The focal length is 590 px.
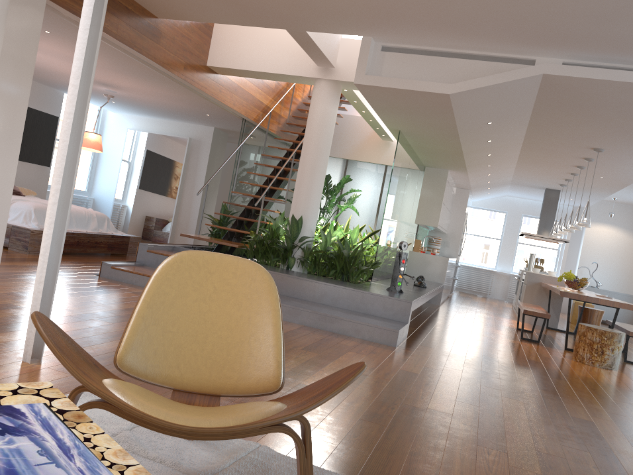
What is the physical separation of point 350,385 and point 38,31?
3602 millimetres

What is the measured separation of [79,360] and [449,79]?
14.8ft

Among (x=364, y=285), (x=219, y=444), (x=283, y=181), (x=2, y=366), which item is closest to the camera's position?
(x=219, y=444)

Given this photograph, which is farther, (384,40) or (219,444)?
(384,40)

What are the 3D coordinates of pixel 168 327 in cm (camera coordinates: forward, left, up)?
(200, 51, -31)

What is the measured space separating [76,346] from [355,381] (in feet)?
7.33

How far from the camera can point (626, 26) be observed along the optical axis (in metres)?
4.17

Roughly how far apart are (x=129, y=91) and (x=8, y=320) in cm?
574

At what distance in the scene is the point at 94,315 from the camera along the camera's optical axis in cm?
414

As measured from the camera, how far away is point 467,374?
4524 mm

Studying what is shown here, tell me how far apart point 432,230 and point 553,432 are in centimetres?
915

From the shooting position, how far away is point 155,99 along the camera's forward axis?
8.85 meters

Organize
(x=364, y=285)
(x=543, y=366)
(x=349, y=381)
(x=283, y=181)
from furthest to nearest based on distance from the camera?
1. (x=283, y=181)
2. (x=364, y=285)
3. (x=543, y=366)
4. (x=349, y=381)

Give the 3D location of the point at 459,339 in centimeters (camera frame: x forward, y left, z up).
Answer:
(633, -155, -110)

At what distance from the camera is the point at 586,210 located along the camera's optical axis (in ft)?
24.3

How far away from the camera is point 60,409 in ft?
3.23

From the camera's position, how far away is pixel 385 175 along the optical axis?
1086 cm

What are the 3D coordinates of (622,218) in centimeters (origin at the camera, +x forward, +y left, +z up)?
(1325, -690, 43)

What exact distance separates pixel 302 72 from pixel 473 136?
216 cm

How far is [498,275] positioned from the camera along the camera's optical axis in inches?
569

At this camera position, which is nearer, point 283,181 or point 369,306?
point 369,306

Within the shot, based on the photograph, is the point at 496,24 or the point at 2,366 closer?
the point at 2,366

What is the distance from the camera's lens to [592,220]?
13420mm
